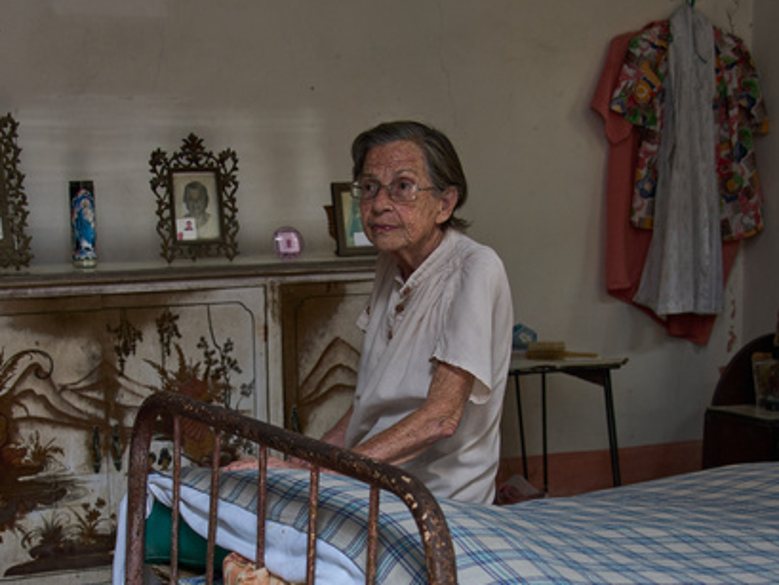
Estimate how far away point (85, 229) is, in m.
4.000
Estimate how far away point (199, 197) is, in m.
4.085
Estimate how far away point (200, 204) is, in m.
4.085
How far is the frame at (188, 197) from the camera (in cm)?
410.0
